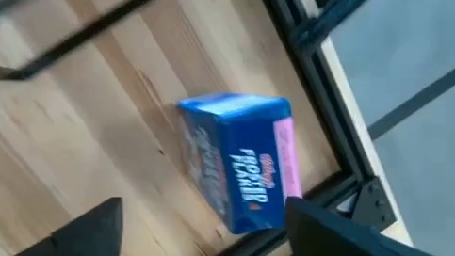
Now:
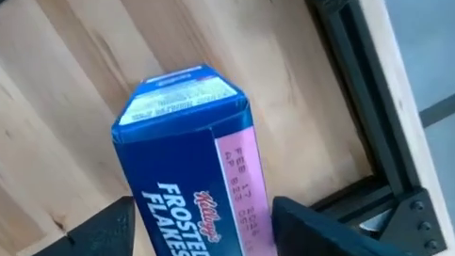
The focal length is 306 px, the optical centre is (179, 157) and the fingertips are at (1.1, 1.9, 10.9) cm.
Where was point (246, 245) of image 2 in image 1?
[286, 190]
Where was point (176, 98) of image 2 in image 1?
[241, 103]
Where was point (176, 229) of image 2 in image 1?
[248, 179]
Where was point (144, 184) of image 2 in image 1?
[232, 150]
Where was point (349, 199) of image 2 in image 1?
[327, 188]
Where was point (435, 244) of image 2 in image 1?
[388, 217]
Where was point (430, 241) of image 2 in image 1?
[385, 215]
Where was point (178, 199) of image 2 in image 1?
[252, 159]
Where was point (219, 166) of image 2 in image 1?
[274, 138]
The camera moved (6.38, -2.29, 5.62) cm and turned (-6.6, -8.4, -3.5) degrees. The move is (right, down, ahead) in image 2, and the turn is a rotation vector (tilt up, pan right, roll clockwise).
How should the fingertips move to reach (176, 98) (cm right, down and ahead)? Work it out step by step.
Match in image 1: (241, 103)
Lens distortion: small
Without the rotation = (241, 103) rotated by (6.6, 8.4, 3.5) degrees = (297, 68)
Shift in x = 297 - 176 = 121 px
Pixels from centre = 297 - 179 = 118 px
Depth = (focal length * move right - pixels from centre * move ahead) / shift = (306 * 6.38 - 118 * 5.62) / 121 = (1952.28 - 663.16) / 121 = 1289.12 / 121 = 10.7 cm
Right of the camera = (x - centre x) * depth / focal length = (176 - 179) * 10.7 / 306 = -0.1 cm
Down from the camera = (y - centre y) * depth / focal length = (98 - 157) * 10.7 / 306 = -2.1 cm
From the fingertips = (right, down, depth) - fingertips = (-0.1, -2.1, 10.7) - (1.1, 1.9, 10.9) = (-1.2, -4.0, -0.2) cm
Is that point where the fingertips would close? no
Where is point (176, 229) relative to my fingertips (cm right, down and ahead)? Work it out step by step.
Match in image 1: (248, 179)
Lens distortion: small
Without the rotation = (248, 179) rotated by (6.6, 8.4, 3.5) degrees = (296, 150)
Shift in x = 296 - 176 = 120 px
Pixels from centre = 296 - 179 = 117 px
Depth = (focal length * move right - pixels from centre * move ahead) / shift = (306 * 6.38 - 117 * 5.62) / 120 = (1952.28 - 657.54) / 120 = 1294.74 / 120 = 10.8 cm
Right of the camera = (x - centre x) * depth / focal length = (176 - 179) * 10.8 / 306 = -0.1 cm
Down from the camera = (y - centre y) * depth / focal length = (229 - 157) * 10.8 / 306 = 2.5 cm
From the fingertips = (right, down, depth) - fingertips = (-0.1, 2.5, 10.8) - (1.1, 1.9, 10.9) = (-1.2, 0.6, -0.1) cm
Is that point where the fingertips would close? yes
